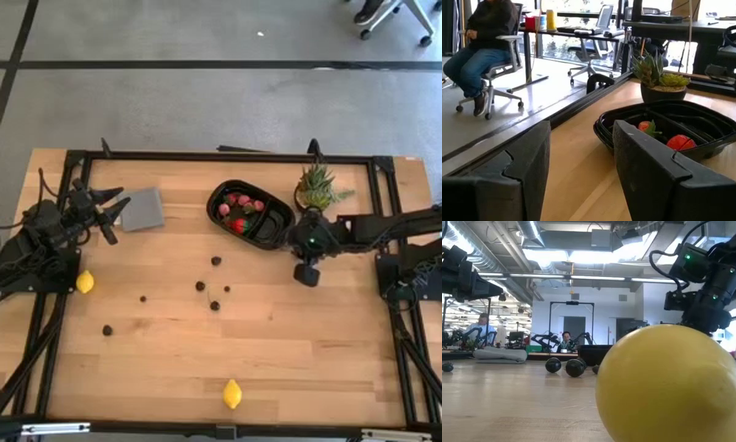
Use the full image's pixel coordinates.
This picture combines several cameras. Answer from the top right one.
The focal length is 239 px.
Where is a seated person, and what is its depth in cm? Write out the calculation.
Location: (485, 36)
Edges: (466, 36), (510, 57)
Span in pixels = √((510 - 466)² + (57 - 36)²) = 49 px
Actual span ≈ 44.6 cm
Depth = focal length · actual span / span in pixels = 239 · 44.6 / 49 = 217.5 cm
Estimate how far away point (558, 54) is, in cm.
377.0
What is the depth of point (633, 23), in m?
1.14
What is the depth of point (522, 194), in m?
0.06
